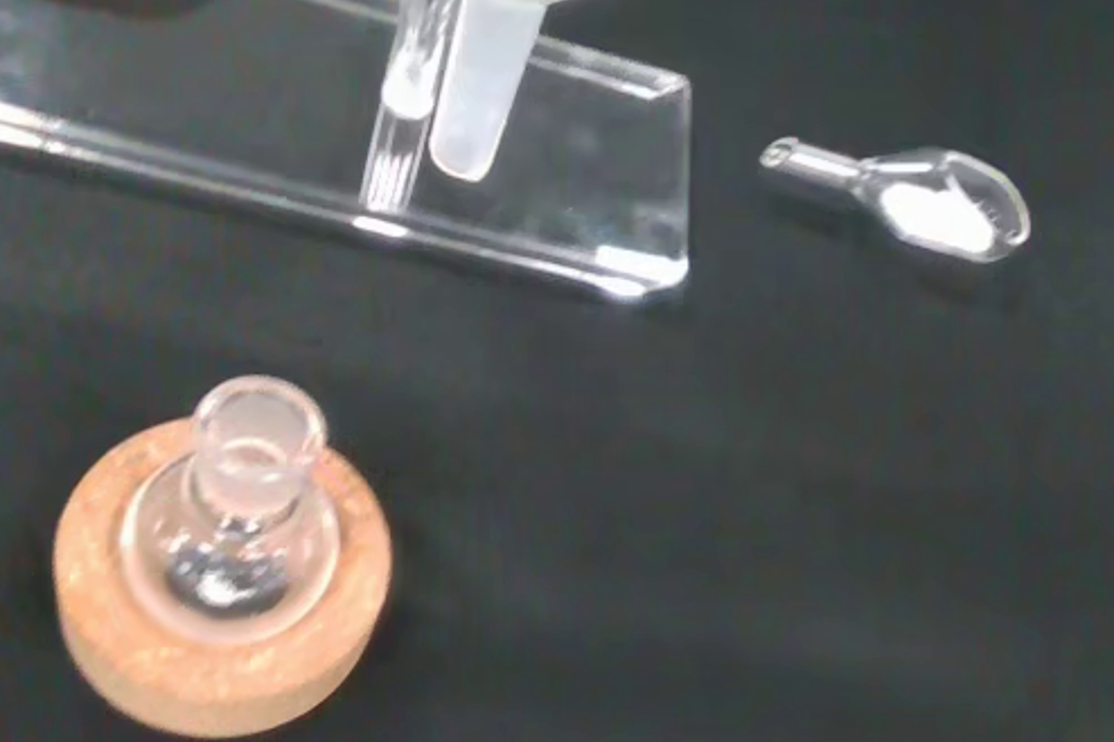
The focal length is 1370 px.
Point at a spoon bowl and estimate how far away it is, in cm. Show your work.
Position in the image: (930, 197)
Edges: (764, 153), (1029, 225)
Apparent span = √((1029 − 764)² + (225 − 153)²) = 275 px
Physical span ≈ 10.8 cm
Distance from the camera = focal length × physical span / apparent span = 1370 × 10.8 / 275 = 53.8 cm
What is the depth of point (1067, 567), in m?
0.476
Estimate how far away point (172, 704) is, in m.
0.333
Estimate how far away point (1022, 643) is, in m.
0.454
